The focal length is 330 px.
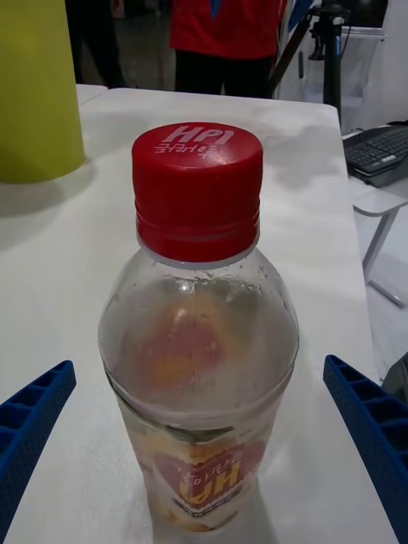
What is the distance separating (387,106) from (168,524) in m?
2.776

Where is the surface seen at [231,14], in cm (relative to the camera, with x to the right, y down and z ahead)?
(11.3, -102.3, 130.3)

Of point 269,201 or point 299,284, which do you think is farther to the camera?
point 269,201

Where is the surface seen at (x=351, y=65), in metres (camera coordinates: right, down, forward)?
(0.989, -1.390, 2.202)

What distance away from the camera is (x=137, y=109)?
775mm

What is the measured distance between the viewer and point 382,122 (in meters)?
2.343

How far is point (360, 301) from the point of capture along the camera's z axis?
0.324 meters

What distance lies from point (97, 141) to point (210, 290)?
626 millimetres

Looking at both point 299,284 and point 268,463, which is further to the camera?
point 299,284

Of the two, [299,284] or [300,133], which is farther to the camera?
[300,133]

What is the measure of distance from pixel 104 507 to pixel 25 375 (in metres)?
0.118

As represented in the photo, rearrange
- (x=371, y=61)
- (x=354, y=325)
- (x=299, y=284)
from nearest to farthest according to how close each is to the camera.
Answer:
1. (x=354, y=325)
2. (x=299, y=284)
3. (x=371, y=61)

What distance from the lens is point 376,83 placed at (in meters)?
2.224

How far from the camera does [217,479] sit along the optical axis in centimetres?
12.8

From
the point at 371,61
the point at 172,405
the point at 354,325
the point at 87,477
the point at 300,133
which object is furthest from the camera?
the point at 371,61

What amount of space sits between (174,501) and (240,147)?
0.158 m

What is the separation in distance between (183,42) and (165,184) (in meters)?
1.660

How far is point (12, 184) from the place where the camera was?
49.1 cm

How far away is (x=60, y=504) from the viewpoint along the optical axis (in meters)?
0.195

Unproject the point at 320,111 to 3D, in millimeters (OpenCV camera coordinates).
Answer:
(275, -378, 774)

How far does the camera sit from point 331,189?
1.618 ft

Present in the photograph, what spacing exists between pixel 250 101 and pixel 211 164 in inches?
34.65

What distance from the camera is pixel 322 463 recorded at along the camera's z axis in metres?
0.214
